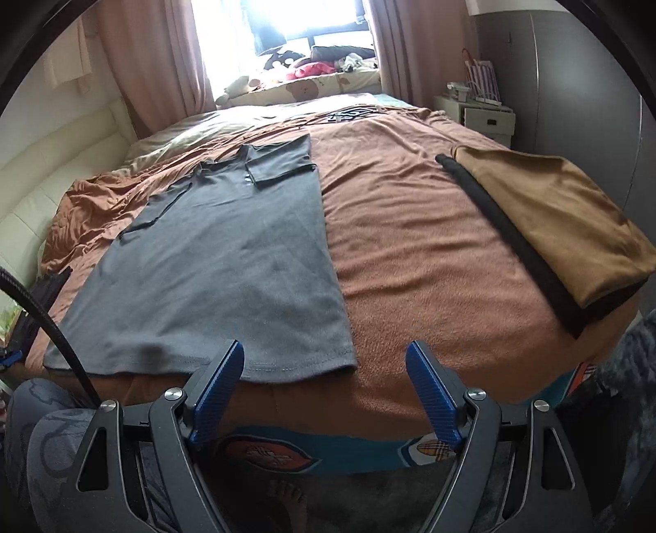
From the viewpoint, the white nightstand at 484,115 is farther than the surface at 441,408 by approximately one hundred centimetres.
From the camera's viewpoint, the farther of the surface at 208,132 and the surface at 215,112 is the surface at 215,112.
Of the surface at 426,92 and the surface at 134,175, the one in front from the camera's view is the surface at 134,175.
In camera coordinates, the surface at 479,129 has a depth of one hundred fourteen centimetres.
